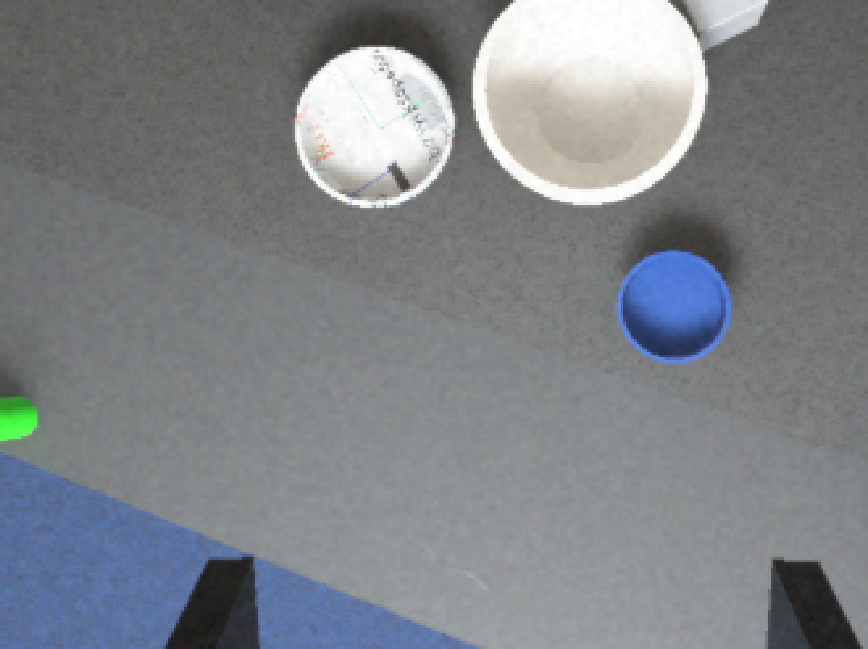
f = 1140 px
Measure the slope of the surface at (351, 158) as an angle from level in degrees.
0
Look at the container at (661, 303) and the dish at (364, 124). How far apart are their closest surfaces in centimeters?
8.8
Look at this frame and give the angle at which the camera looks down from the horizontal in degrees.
81
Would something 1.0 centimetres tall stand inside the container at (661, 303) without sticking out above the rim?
Yes
